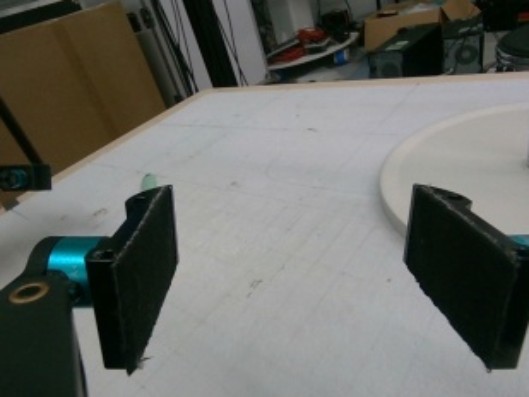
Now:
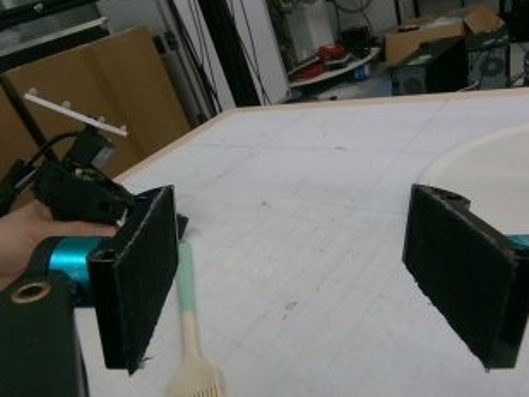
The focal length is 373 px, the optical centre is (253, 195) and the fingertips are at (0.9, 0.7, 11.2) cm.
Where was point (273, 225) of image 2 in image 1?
[241, 204]
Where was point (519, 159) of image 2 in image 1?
[482, 142]
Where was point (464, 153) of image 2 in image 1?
[431, 135]
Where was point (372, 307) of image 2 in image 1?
[334, 284]
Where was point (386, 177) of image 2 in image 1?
[354, 157]
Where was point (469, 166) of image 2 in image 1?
[435, 148]
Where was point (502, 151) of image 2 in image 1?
[466, 134]
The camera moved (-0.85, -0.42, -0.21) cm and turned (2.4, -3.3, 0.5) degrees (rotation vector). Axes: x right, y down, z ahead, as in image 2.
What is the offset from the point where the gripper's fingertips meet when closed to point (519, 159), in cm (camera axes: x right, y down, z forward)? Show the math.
Same point in image 1: (482, 142)
Lens distortion: small
With the camera's turn undone = (482, 142) rotated by (-2.4, 3.3, -0.5) degrees = (511, 154)
Disparity in x = 511 - 519 = -8 px, too small to triangulate
Depth by eye ≈ 27.5 cm
Right of the camera ≈ 19.8 cm
Down from the camera ≈ -2.7 cm
Offset = (right, down, depth) - fingertips = (19.8, -2.7, 27.5) - (0.9, 0.7, 11.2) = (18.9, -3.4, 16.3) cm
Is that point where the fingertips would close? no
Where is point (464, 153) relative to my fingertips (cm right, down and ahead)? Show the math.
Same point in image 1: (431, 135)
Lens distortion: small
With the camera's turn undone = (431, 135) rotated by (-2.4, 3.3, -0.5) degrees = (456, 148)
Disparity in x = 456 - 464 = -8 px, too small to triangulate
Depth by eye ≈ 30.7 cm
Right of the camera = (x - centre x) * depth / focal length = (464 - 253) * 30.7 / 373 = 17.4 cm
Down from the camera = (y - centre y) * depth / focal length = (153 - 195) * 30.7 / 373 = -3.5 cm
Offset = (right, down, depth) - fingertips = (17.4, -3.5, 30.7) - (0.9, 0.7, 11.2) = (16.5, -4.2, 19.5) cm
Is that point where the fingertips would close? no
